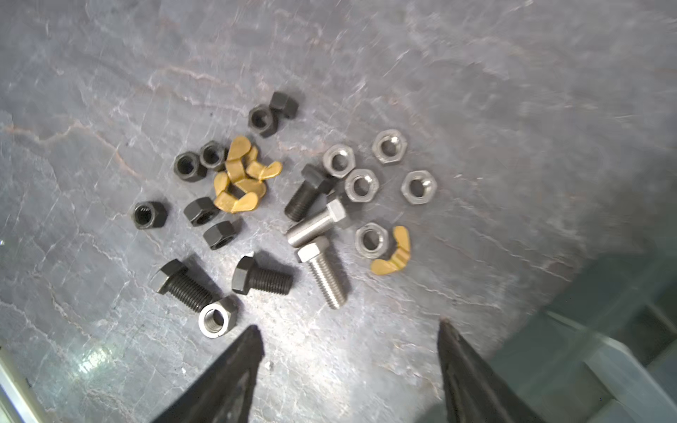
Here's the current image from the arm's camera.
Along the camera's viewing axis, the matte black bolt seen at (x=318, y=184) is 0.17 m out.
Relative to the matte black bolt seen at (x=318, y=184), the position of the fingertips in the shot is lower.
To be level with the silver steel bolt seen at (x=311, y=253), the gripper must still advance 0.08 m.
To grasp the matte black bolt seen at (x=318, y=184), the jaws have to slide left.
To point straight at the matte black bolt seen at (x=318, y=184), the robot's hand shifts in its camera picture up.
